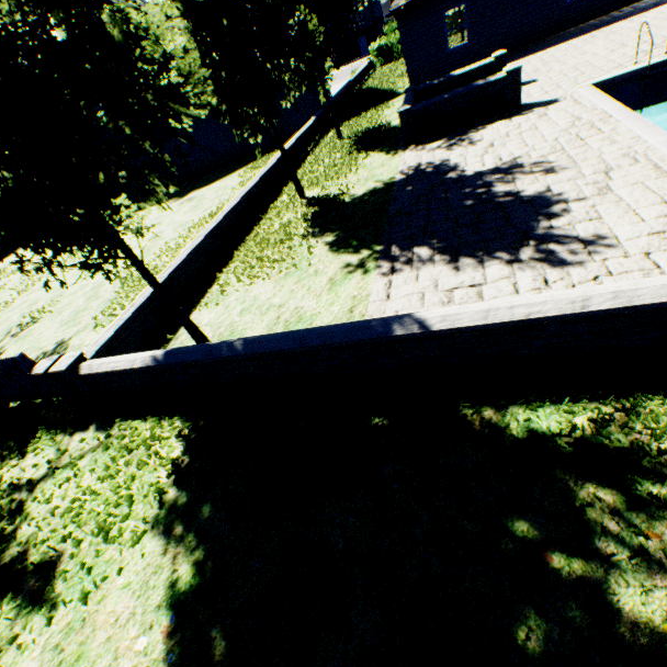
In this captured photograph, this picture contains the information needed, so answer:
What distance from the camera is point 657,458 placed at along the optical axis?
289 cm

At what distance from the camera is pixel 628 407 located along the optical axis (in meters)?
3.26

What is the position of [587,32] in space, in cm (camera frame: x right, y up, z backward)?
(1046, 1240, -1456)

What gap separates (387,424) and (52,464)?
5.73 metres

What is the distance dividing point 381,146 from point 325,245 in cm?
697

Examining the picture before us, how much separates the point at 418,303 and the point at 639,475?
334 centimetres

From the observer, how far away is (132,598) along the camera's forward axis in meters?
3.62

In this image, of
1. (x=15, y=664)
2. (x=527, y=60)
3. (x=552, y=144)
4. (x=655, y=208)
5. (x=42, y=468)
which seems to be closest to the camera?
(x=15, y=664)

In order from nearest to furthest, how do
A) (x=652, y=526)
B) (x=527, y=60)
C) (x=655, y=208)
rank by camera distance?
(x=652, y=526) → (x=655, y=208) → (x=527, y=60)

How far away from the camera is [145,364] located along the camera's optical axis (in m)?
5.56

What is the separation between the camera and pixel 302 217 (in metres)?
10.2

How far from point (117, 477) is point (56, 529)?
885 mm

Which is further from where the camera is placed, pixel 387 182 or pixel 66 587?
pixel 387 182

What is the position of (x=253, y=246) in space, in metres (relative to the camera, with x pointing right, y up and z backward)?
(-2.24, 2.46, -9.94)

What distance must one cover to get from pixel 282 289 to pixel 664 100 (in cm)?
1147

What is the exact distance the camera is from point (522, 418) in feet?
11.6

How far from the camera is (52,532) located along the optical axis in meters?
4.68

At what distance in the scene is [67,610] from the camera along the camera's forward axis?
12.4ft

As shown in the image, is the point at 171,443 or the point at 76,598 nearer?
the point at 76,598

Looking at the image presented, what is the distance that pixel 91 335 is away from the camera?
9.51 m

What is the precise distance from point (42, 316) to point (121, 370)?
9.51 m

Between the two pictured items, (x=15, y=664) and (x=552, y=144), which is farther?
(x=552, y=144)

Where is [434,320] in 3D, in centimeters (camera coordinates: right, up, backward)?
(112, 14, -386)
